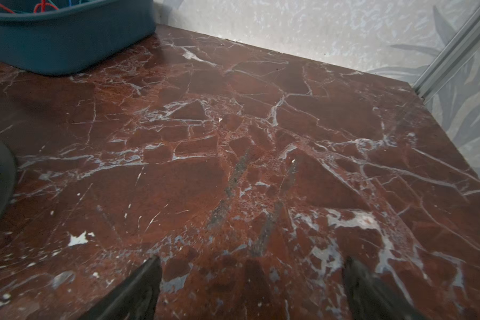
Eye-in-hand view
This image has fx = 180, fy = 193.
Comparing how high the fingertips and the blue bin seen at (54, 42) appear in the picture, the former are lower.
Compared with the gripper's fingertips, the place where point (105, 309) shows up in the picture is lower.
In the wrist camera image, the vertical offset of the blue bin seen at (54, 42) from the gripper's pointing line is 11 centimeters up.
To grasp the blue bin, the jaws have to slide left.
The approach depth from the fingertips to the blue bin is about 18 centimeters.
